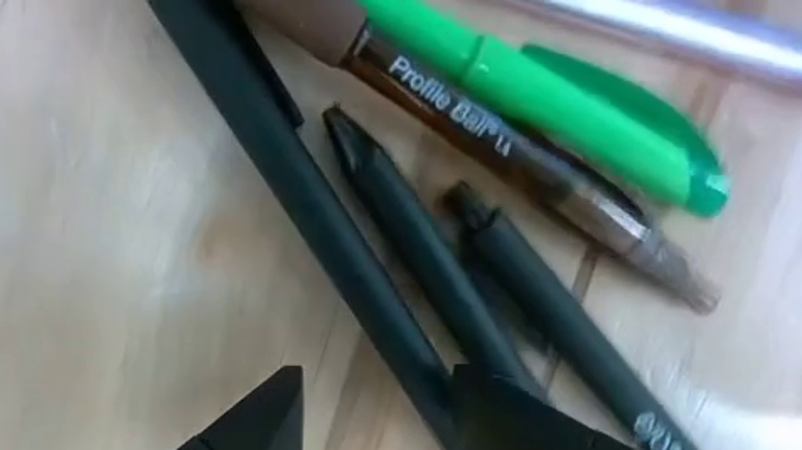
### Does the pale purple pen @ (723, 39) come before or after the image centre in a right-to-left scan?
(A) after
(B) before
(B)

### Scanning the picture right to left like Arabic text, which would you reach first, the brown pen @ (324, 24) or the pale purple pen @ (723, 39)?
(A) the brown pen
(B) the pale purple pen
(B)

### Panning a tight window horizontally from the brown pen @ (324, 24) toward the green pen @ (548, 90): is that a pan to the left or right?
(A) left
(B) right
(B)

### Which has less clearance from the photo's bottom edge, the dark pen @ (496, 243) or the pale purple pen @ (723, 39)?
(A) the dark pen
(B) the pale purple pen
(A)

